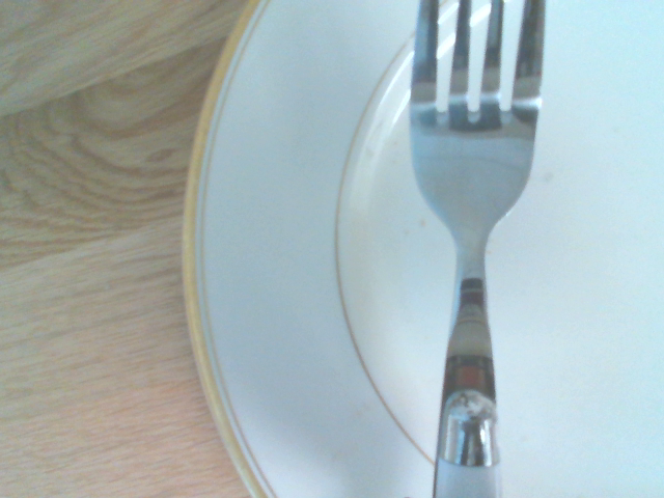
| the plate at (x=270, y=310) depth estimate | 17.9 centimeters |
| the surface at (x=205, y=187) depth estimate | 18.1 centimeters |
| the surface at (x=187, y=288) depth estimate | 18.1 centimeters |
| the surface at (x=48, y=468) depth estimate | 21.6 centimeters |
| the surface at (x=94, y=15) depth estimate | 21.4 centimeters |
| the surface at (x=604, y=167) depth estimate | 17.8 centimeters |
